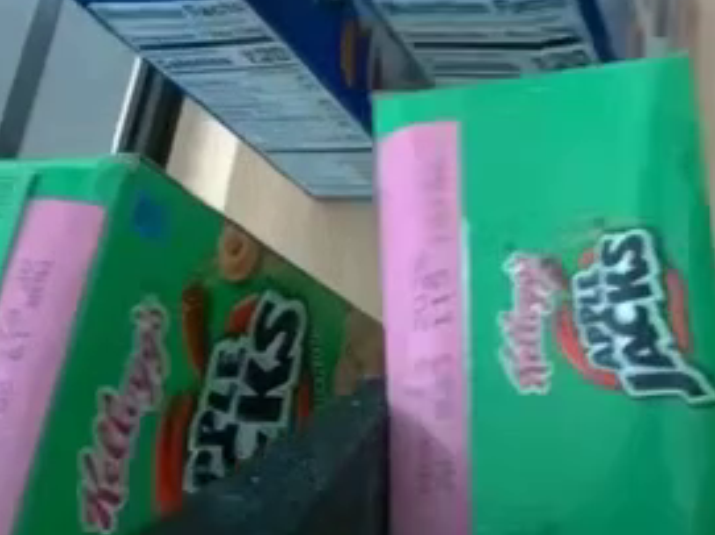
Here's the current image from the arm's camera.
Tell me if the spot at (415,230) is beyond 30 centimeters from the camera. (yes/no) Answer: no
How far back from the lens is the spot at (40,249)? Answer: approx. 13.0 centimeters
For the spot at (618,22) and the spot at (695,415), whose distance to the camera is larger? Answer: the spot at (618,22)
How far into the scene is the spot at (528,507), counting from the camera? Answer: approx. 9.0 centimeters
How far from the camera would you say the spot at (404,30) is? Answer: approx. 15.5 centimeters
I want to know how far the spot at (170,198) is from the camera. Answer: approx. 14.3 centimeters
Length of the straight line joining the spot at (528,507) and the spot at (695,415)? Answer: approx. 2.0 centimeters
